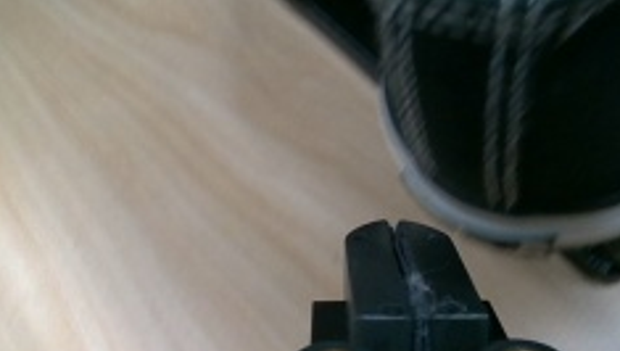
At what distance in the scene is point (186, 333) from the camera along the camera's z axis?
0.751ft

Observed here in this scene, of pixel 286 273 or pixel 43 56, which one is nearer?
pixel 286 273

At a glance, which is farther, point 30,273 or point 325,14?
point 325,14

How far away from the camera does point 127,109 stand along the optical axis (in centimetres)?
28.5

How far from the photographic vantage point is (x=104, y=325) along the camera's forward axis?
235 millimetres

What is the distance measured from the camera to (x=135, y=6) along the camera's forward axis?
0.316 metres

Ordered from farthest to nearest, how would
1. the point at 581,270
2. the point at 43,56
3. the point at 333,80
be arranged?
the point at 43,56 → the point at 333,80 → the point at 581,270

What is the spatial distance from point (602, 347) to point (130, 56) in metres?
0.254

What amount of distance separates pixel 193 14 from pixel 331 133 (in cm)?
10.4

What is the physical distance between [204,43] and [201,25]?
0.48 inches

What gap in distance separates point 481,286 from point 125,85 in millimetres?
194

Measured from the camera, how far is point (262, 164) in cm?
26.1

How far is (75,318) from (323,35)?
0.565 ft

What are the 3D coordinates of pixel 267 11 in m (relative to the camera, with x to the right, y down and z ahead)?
(-0.021, -0.083, 0.303)

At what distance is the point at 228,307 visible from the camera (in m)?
0.232

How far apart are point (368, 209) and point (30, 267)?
0.485ft

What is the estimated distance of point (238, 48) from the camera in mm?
294

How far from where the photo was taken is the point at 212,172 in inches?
10.32

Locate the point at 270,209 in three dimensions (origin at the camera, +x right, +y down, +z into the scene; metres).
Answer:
(-0.017, 0.015, 0.250)

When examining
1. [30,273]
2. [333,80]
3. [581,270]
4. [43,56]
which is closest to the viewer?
[581,270]

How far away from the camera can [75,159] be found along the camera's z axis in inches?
10.83

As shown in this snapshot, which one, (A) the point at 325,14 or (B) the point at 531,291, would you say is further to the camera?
(A) the point at 325,14

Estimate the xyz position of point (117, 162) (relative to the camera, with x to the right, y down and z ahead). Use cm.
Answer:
(-8.8, -0.5, 27.2)
